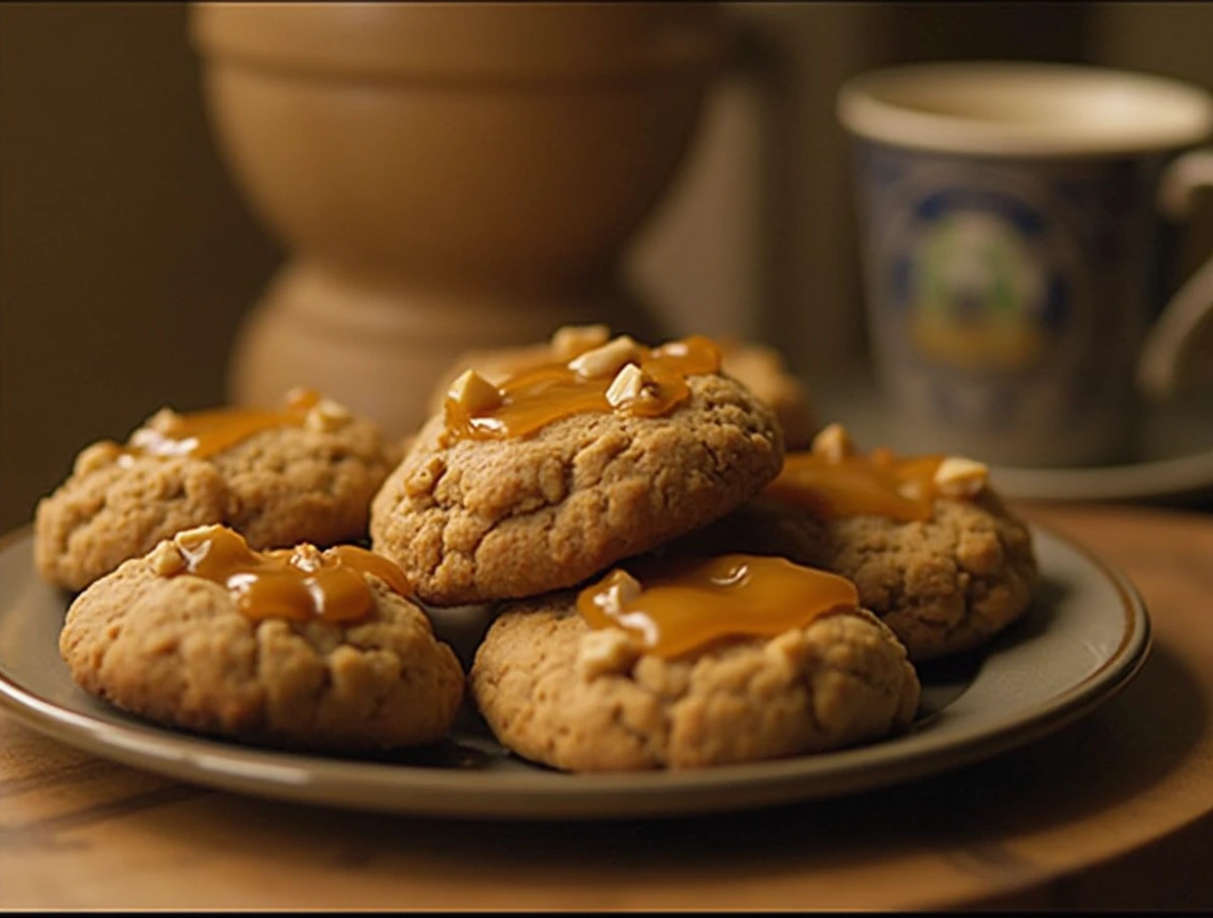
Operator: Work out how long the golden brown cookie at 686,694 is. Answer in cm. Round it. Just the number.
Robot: 7
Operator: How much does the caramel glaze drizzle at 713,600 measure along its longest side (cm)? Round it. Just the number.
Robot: 5
